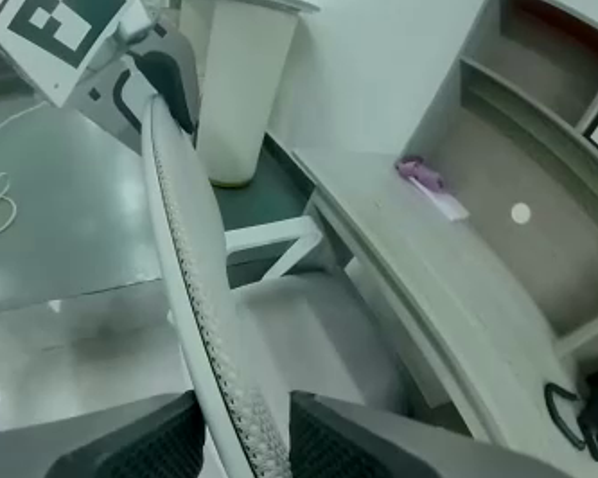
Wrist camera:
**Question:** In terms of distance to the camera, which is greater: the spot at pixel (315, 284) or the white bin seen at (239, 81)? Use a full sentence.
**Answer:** Looking at the spot at pixel (315, 284) and the white bin seen at (239, 81), the one further back is the white bin seen at (239, 81).

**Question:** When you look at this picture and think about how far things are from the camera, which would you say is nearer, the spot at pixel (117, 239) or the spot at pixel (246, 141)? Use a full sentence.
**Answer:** From the camera's viewpoint, the closer of the spot at pixel (117, 239) and the spot at pixel (246, 141) is the spot at pixel (117, 239).

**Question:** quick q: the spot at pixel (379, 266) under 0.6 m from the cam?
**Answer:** Yes

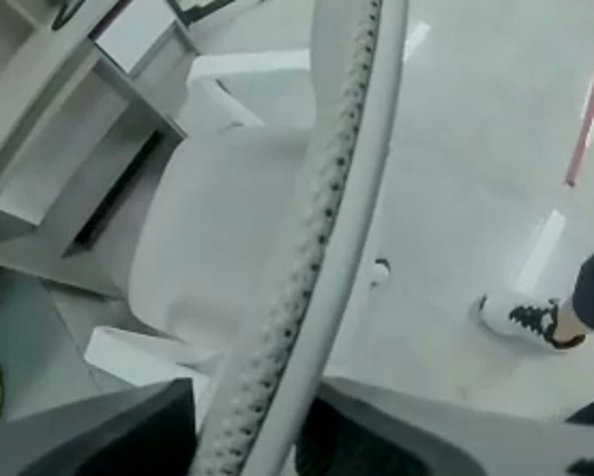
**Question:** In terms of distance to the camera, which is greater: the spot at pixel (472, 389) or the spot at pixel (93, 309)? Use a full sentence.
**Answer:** Looking at the spot at pixel (472, 389) and the spot at pixel (93, 309), the one further back is the spot at pixel (93, 309).

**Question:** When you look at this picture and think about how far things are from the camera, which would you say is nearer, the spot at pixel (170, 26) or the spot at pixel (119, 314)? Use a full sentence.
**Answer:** From the camera's viewpoint, the closer of the spot at pixel (170, 26) and the spot at pixel (119, 314) is the spot at pixel (170, 26).

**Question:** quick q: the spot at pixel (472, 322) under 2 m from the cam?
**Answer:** Yes

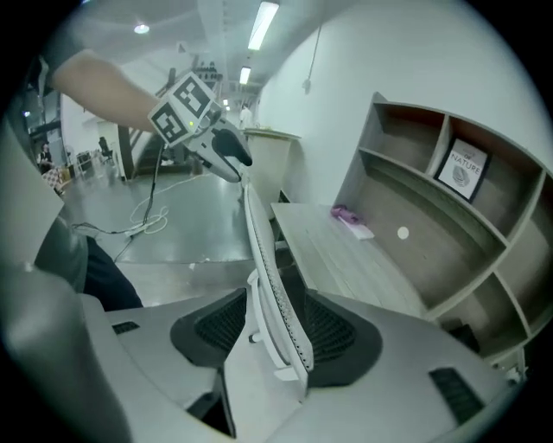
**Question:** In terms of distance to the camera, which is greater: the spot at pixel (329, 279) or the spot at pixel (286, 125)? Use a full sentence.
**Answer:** Looking at the spot at pixel (329, 279) and the spot at pixel (286, 125), the one further back is the spot at pixel (286, 125).

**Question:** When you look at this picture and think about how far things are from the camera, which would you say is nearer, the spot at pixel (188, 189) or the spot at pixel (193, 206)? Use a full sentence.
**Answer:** From the camera's viewpoint, the closer of the spot at pixel (188, 189) and the spot at pixel (193, 206) is the spot at pixel (193, 206).

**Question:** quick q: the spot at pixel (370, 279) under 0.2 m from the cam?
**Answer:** No

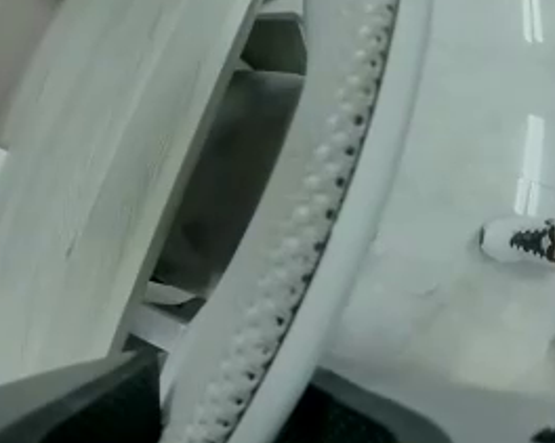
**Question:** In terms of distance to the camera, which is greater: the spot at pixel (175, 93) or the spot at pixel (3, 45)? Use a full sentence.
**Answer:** Looking at the spot at pixel (175, 93) and the spot at pixel (3, 45), the one further back is the spot at pixel (3, 45).

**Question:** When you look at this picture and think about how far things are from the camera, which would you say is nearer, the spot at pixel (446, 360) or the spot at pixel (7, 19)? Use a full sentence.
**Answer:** From the camera's viewpoint, the closer of the spot at pixel (446, 360) and the spot at pixel (7, 19) is the spot at pixel (7, 19).

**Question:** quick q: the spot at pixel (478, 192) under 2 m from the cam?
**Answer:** Yes

